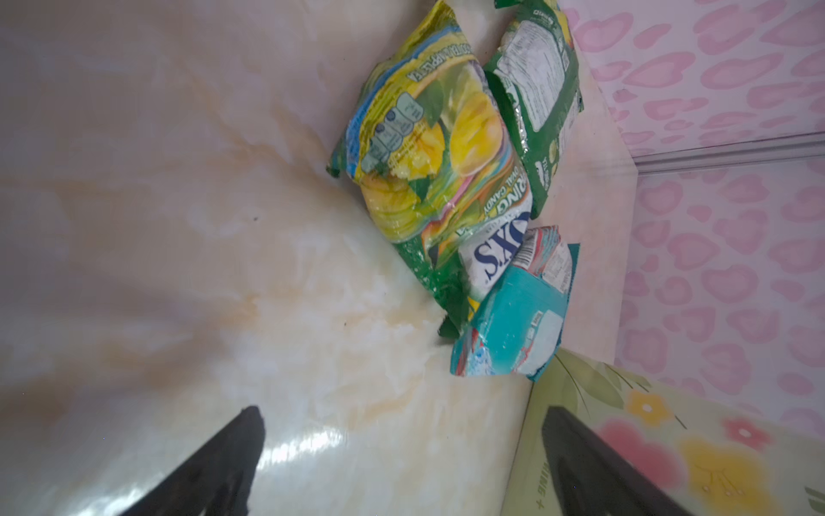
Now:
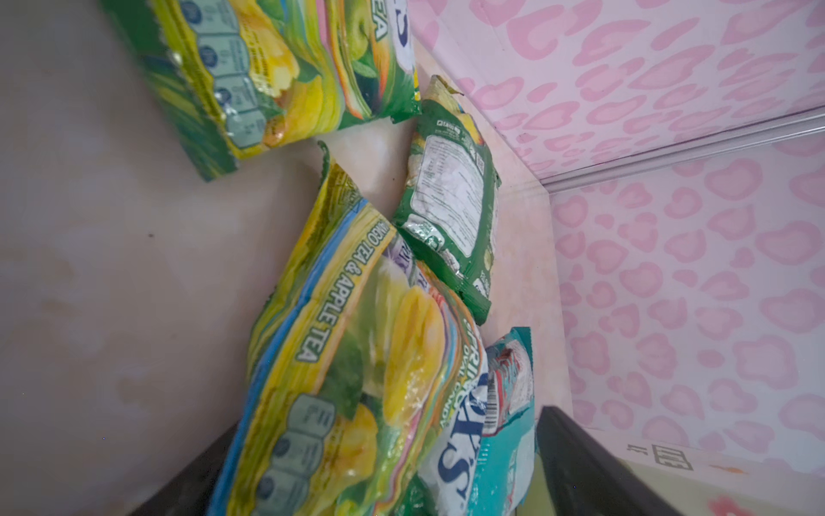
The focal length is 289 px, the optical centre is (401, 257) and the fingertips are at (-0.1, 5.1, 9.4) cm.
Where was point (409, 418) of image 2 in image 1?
[464, 174]
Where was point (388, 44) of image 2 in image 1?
out of view
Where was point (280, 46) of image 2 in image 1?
out of view
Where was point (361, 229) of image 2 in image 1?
[455, 38]
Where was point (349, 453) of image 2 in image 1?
[426, 144]
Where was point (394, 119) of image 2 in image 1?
[498, 5]
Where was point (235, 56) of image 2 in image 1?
out of view
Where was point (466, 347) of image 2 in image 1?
[516, 168]
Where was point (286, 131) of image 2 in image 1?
out of view
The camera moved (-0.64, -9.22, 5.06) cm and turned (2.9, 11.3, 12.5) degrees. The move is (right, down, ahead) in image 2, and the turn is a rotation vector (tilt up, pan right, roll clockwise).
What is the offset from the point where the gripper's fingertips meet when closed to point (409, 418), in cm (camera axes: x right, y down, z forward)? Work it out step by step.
Same point in image 1: (464, 174)
Lens distortion: small, but non-square pixels can throw off triangulation
Depth by eye ~ 9.4 cm
Right of the camera ~ 0.3 cm
Down from the camera ~ 4.9 cm
Offset = (right, down, depth) - fingertips = (0.3, 4.9, 9.4) - (-0.1, 5.1, 9.4) = (0.4, -0.2, 0.0) cm
If I closed now, would that point be between the fingertips? yes
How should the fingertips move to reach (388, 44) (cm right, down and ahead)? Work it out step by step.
Same point in image 1: out of view, so can't triangulate
Depth by eye ~ 13.5 cm
Right of the camera ~ -0.6 cm
Down from the camera ~ -9.3 cm
Offset = (right, down, depth) - fingertips = (-0.6, -9.3, 13.5) - (-0.1, 5.1, 9.4) = (-0.5, -14.4, 4.1) cm
If I closed now, would that point be between the fingertips? no
